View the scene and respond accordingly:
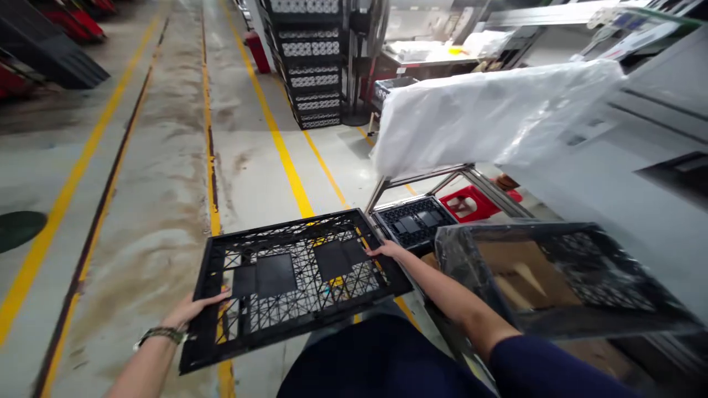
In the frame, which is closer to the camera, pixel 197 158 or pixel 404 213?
pixel 404 213

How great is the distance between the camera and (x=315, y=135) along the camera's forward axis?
2.024 m

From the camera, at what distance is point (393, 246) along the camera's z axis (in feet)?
1.726

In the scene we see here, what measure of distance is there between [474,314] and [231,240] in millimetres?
684

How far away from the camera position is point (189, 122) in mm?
1926

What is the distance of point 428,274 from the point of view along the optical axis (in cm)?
38.1

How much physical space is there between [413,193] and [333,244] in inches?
49.62

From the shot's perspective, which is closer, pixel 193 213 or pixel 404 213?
pixel 404 213

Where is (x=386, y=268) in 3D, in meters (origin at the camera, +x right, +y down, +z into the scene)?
(0.103, 0.267, 0.517)

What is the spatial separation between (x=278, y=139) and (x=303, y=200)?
103.7cm

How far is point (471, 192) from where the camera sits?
3.940 ft

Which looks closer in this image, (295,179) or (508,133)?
(508,133)

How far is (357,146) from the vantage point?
6.594ft

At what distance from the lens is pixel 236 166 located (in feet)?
5.673

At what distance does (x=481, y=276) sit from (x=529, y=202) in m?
1.311

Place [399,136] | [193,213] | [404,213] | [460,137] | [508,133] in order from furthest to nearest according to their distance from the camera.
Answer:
[193,213]
[404,213]
[508,133]
[460,137]
[399,136]

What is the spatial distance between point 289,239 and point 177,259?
1.210 meters

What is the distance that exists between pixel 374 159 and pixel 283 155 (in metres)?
1.460

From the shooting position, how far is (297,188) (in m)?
1.600

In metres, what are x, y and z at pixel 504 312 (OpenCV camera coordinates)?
(0.423, 0.411, 0.476)

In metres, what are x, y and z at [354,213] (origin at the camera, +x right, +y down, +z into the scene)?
(0.012, 0.067, 0.674)

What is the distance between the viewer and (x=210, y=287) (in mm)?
455

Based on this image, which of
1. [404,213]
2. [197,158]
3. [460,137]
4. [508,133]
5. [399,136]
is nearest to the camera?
[399,136]
